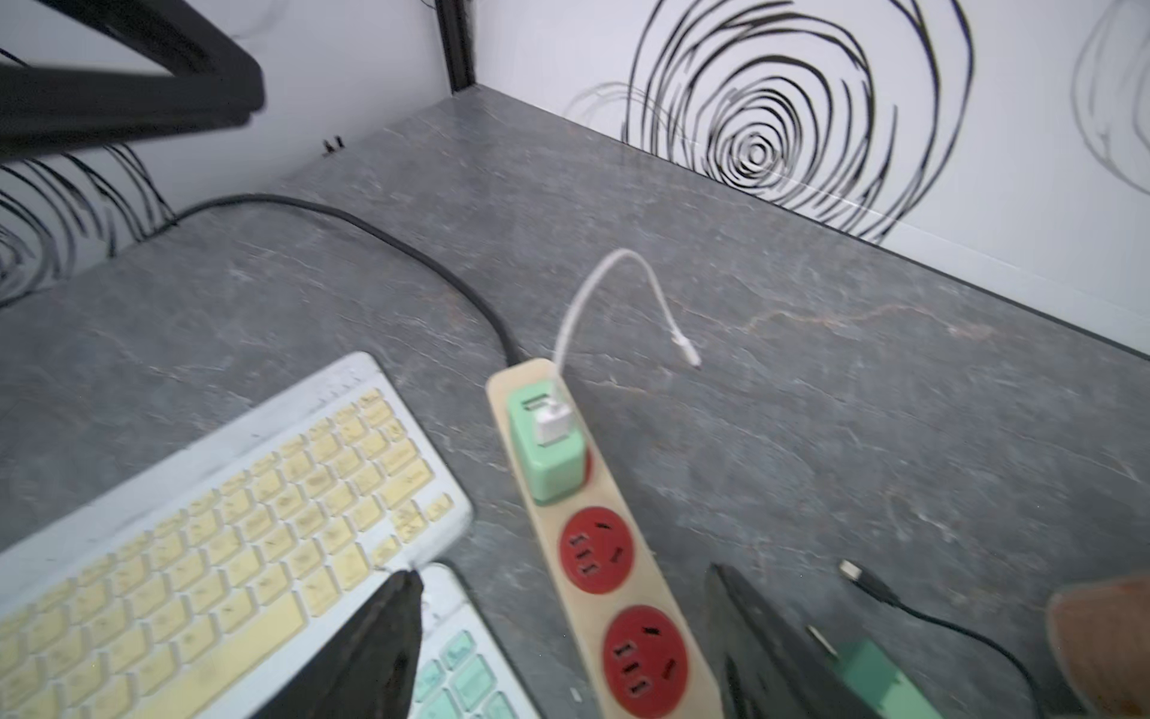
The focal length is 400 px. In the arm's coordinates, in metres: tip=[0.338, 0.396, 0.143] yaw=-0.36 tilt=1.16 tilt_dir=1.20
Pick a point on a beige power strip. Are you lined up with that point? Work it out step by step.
Beige power strip: pixel (593, 610)
Going straight down, the gripper lands at: (555, 653)
Gap right in the image: about 0.016 m
Gap up in the image: about 0.012 m
Image right, in the arm's axes = (cos(yaw), sin(yaw)) = (cos(-0.36), sin(-0.36)) = (0.936, -0.352)
Image up, in the arm's axes = (-sin(yaw), cos(yaw)) = (0.352, 0.936)
Move = gap right * image right + gap up * image up = 0.016 * (0.936, -0.352) + 0.012 * (0.352, 0.936) = (0.019, 0.006) m
Goal = tip + move = (0.338, 0.396) + (0.019, 0.006) = (0.357, 0.402) m
Distance to move = sqrt(0.019^2 + 0.006^2) = 0.01992 m
Lined up (within 0.02 m)? 0.01992 < 0.02, so yes
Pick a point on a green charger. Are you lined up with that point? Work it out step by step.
Green charger: pixel (553, 465)
Going straight down, the gripper lands at: (555, 653)
Gap right in the image: about -0.003 m
Gap up in the image: about 0.054 m
Image right, in the arm's axes = (cos(yaw), sin(yaw)) = (cos(-0.36), sin(-0.36)) = (0.936, -0.352)
Image up, in the arm's axes = (-sin(yaw), cos(yaw)) = (0.352, 0.936)
Move = gap right * image right + gap up * image up = -0.003 * (0.936, -0.352) + 0.054 * (0.352, 0.936) = (0.016, 0.052) m
Goal = tip + move = (0.338, 0.396) + (0.016, 0.052) = (0.354, 0.448) m
Distance to move = sqrt(0.016^2 + 0.052^2) = 0.054 m
Lined up (within 0.02 m)? 0.054 >= 0.02, so no
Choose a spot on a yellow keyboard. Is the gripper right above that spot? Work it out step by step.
Yellow keyboard: pixel (237, 577)
Going straight down, the gripper lands at: (555, 653)
Gap right in the image: about -0.167 m
Gap up in the image: about 0.028 m
Image right, in the arm's axes = (cos(yaw), sin(yaw)) = (cos(-0.36), sin(-0.36)) = (0.936, -0.352)
Image up, in the arm's axes = (-sin(yaw), cos(yaw)) = (0.352, 0.936)
Move = gap right * image right + gap up * image up = -0.167 * (0.936, -0.352) + 0.028 * (0.352, 0.936) = (-0.146, 0.085) m
Goal = tip + move = (0.338, 0.396) + (-0.146, 0.085) = (0.192, 0.481) m
Distance to move = sqrt((-0.146)^2 + 0.085^2) = 0.169 m
Lined up (within 0.02 m)? 0.169 >= 0.02, so no
